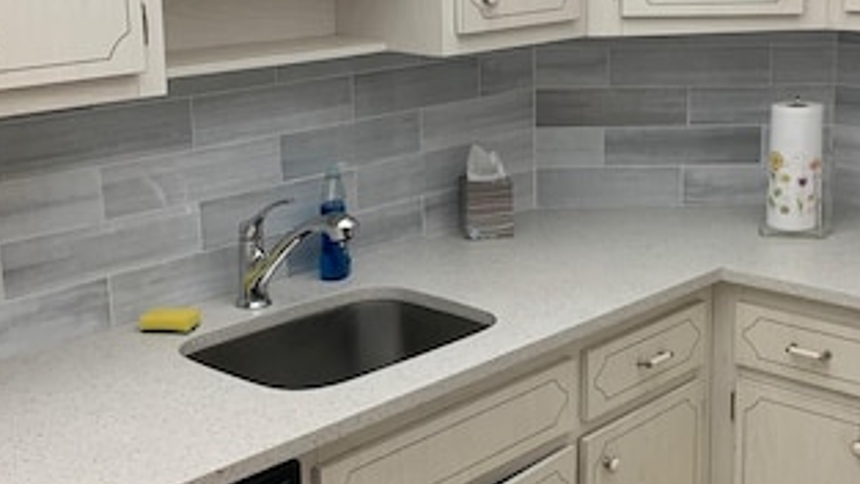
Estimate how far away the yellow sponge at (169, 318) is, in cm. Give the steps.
Opposite edges: (138, 320), (201, 320)
True size ≈ 10.8 cm
Apparent size = 201 − 138 = 63 px
Focal length ≈ 1370 px
Distance = focal length × true size ÷ apparent size = 1370 × 10.8 ÷ 63 = 234.9 cm
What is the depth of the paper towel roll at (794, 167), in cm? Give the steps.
Opposite edges: (795, 100), (794, 234)
True size ≈ 27.8 cm
Apparent size = √((795 − 794)² + (234 − 100)²) = 134 px
Distance = focal length × true size ÷ apparent size = 1370 × 27.8 ÷ 134 = 284.2 cm
